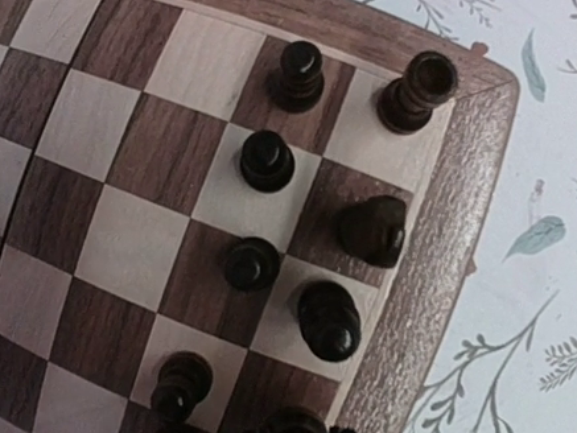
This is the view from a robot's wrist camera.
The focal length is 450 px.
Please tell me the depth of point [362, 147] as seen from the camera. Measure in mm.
132 mm.
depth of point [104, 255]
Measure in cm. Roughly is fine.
13 cm.
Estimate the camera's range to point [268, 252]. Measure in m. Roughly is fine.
0.12 m.
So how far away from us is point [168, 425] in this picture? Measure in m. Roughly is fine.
0.13 m.
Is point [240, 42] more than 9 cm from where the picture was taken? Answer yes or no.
Yes.
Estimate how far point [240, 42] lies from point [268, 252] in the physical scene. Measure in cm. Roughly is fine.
7 cm.
